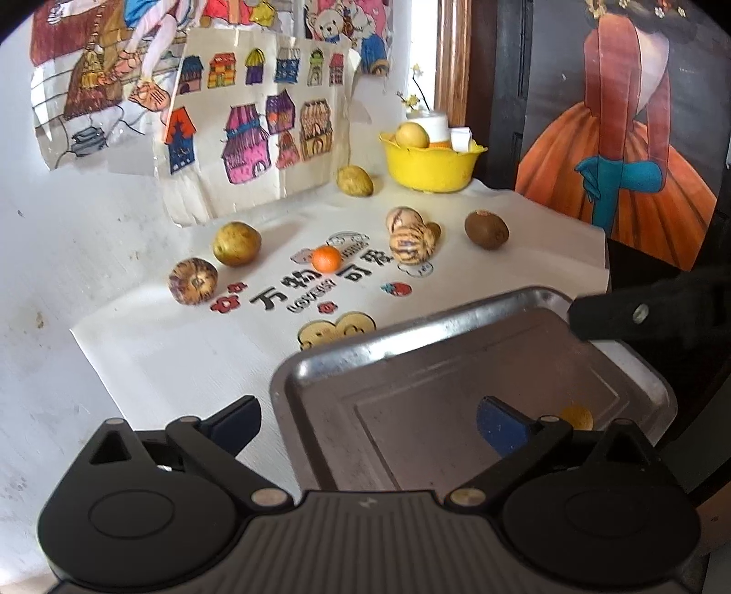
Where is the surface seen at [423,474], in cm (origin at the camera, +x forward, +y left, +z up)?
(19.4, -3.4, -9.8)

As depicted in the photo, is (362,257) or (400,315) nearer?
(400,315)

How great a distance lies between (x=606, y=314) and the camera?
110 mm

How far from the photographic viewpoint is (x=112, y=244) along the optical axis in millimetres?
306

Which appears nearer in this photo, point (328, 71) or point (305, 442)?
point (305, 442)

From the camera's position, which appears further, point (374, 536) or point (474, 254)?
point (474, 254)

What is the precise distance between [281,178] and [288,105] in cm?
11.8

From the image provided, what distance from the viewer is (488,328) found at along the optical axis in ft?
0.996

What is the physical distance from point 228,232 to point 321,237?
140 millimetres

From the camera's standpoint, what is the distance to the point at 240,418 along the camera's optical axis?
0.356 ft

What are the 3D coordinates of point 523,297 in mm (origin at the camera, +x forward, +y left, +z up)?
(326, -160, 21)

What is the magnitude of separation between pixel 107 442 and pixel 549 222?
26.52 inches

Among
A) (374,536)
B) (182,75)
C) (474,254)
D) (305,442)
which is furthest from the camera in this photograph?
(474,254)

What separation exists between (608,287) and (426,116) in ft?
1.427

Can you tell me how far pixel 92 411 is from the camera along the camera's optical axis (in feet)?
0.710

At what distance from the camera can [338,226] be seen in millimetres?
491

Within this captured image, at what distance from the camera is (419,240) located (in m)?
0.370

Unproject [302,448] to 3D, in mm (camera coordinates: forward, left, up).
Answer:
(192, 40, -79)

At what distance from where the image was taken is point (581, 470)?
6.1cm

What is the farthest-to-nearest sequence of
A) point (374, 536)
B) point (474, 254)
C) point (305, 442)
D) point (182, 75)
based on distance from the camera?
1. point (474, 254)
2. point (182, 75)
3. point (305, 442)
4. point (374, 536)

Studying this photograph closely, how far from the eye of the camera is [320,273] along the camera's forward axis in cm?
38.3

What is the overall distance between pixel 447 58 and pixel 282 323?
676mm

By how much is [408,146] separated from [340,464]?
1.737ft
